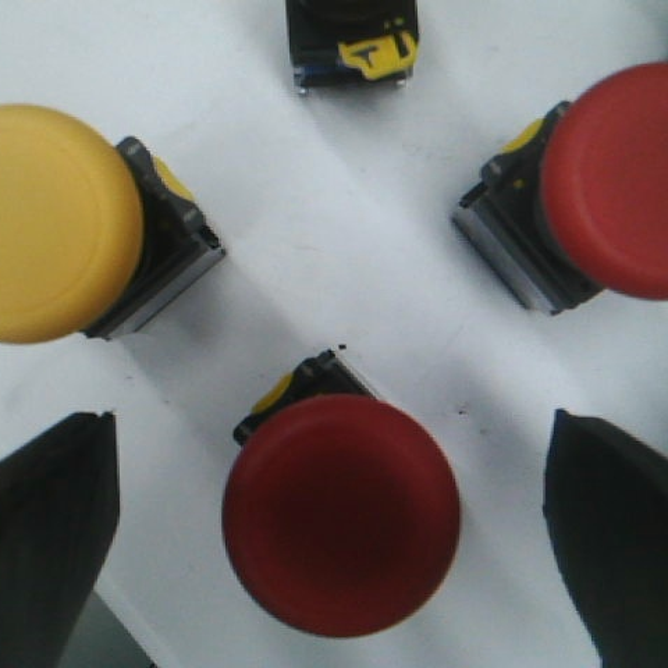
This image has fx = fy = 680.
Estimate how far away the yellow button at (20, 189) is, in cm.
10.7
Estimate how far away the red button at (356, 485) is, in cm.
10.6
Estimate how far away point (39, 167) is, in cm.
10.6
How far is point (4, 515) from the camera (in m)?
0.07
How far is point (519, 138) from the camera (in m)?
0.15
